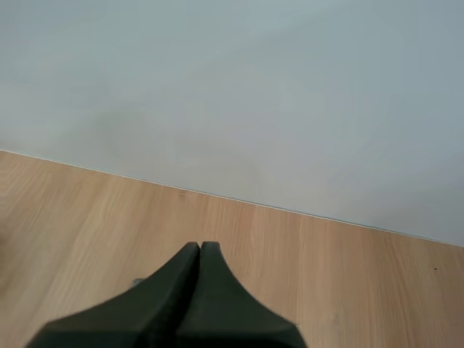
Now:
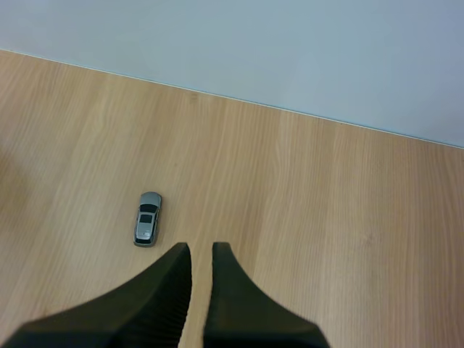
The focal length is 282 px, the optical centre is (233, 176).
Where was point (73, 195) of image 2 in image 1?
[70, 282]
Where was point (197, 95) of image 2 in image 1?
[185, 192]
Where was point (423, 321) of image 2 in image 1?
out of view
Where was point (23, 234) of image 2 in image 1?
[16, 323]
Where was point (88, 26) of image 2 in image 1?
[102, 143]
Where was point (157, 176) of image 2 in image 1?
[148, 263]
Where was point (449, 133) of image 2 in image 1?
[392, 223]
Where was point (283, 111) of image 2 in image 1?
[256, 205]
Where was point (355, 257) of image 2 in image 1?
[325, 336]
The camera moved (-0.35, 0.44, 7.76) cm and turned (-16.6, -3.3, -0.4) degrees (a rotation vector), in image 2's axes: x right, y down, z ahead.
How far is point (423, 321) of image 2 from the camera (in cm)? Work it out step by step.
In image 1: out of view, so can't triangulate
Estimated depth ≈ 34.1 cm
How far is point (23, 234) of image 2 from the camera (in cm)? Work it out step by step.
In image 1: (16, 323)
Lens distortion: small
Corrected for the turn = (16, 323) rotated by (16.6, 3.3, 0.4) degrees = (59, 226)
Disparity in x = 59 − 23 = 36 px
Pixels from centre = 59 − 233 = -174 px
Depth = (focal length × move right − pixels from centre × move ahead) ÷ disparity = (282 × (-0.35) − (-174) × 7.76) ÷ 36 = (-98.7 − (-1350.24)) ÷ 36 = 1251.54 ÷ 36 = 34.8 cm
